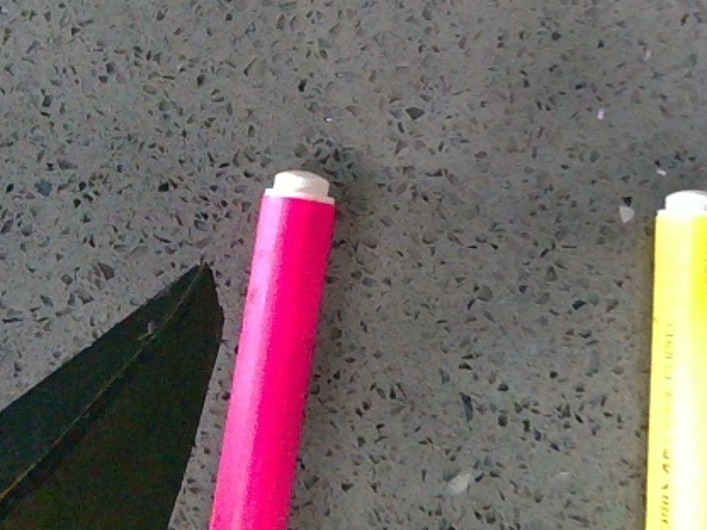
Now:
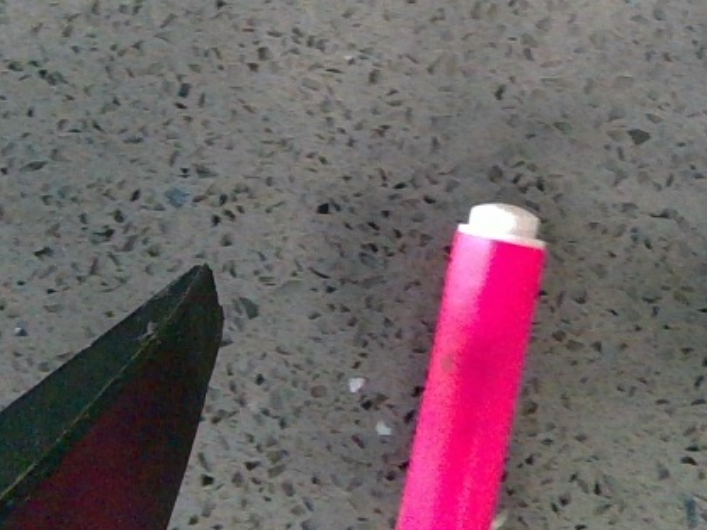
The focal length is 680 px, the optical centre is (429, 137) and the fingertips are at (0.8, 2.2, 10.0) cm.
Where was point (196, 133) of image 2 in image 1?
[58, 134]
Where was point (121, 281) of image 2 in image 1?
[0, 257]
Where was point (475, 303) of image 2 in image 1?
[276, 251]
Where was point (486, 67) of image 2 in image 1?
[290, 66]
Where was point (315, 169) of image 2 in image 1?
[156, 156]
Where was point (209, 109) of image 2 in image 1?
[68, 115]
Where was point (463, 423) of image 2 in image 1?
[270, 346]
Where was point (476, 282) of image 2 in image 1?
[277, 235]
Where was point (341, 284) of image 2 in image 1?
[180, 247]
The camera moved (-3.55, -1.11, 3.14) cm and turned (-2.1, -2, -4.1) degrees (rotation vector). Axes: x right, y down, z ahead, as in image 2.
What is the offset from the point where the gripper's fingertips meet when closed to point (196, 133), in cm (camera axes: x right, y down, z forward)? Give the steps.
Same point in image 1: (58, 134)
Lens distortion: small
Corrected for the turn = (58, 134) rotated by (2.1, 2, 4.1) degrees = (90, 84)
Shift in x = 90 - 196 = -106 px
Pixels from centre = 90 - 429 = -339 px
Depth = (focal length * move right - pixels from centre * move ahead) / shift = (680 * (-3.55) - (-339) * 3.14) / (-106) = (-2414 - (-1064.46)) / (-106) = -1349.54 / (-106) = 12.7 cm
Right of the camera = (x - centre x) * depth / focal length = (196 - 429) * 12.7 / 680 = -4.4 cm
Down from the camera = (y - centre y) * depth / focal length = (133 - 137) * 12.7 / 680 = -0.1 cm
Offset = (right, down, depth) - fingertips = (-4.4, -0.1, 12.7) - (0.8, 2.2, 10.0) = (-5.2, -2.3, 2.7) cm
If I closed now, would that point be between the fingertips? no
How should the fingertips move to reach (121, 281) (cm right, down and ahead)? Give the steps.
Same point in image 1: (0, 257)
Lens distortion: small
Corrected for the turn = (0, 257) rotated by (2.1, 2, 4.1) degrees = (28, 200)
Shift in x = 28 - 121 = -93 px
Pixels from centre = 28 - 429 = -401 px
Depth = (focal length * move right - pixels from centre * move ahead) / shift = (680 * (-3.55) - (-401) * 3.14) / (-93) = (-2414 - (-1259.14)) / (-93) = -1154.86 / (-93) = 12.4 cm
Right of the camera = (x - centre x) * depth / focal length = (121 - 429) * 12.4 / 680 = -5.6 cm
Down from the camera = (y - centre y) * depth / focal length = (281 - 137) * 12.4 / 680 = 2.6 cm
Offset = (right, down, depth) - fingertips = (-5.6, 2.6, 12.4) - (0.8, 2.2, 10.0) = (-6.4, 0.4, 2.4) cm
If I closed now, would that point be between the fingertips? no
